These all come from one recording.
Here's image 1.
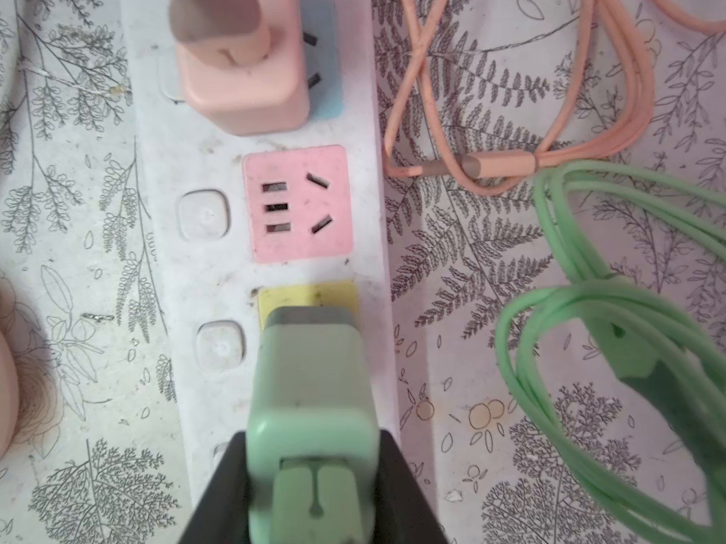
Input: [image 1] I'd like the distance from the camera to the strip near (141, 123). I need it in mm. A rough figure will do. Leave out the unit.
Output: 130
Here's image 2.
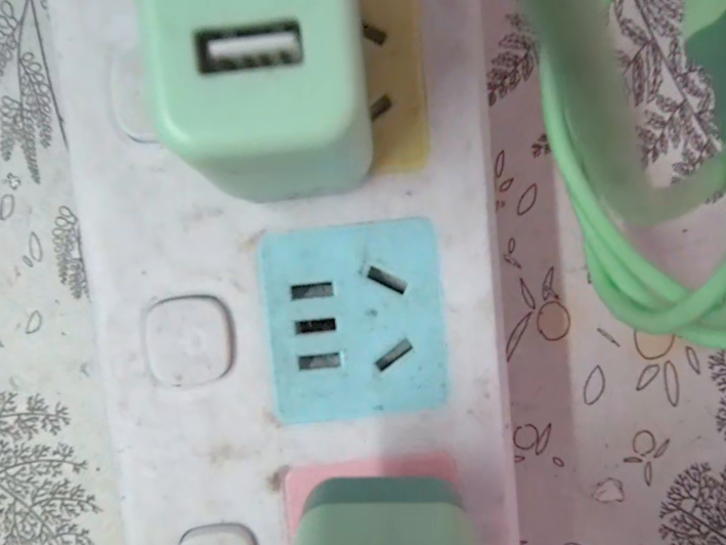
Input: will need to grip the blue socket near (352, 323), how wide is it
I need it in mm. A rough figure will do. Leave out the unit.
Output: 33
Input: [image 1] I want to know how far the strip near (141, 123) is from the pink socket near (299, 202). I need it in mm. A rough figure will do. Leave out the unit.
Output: 55
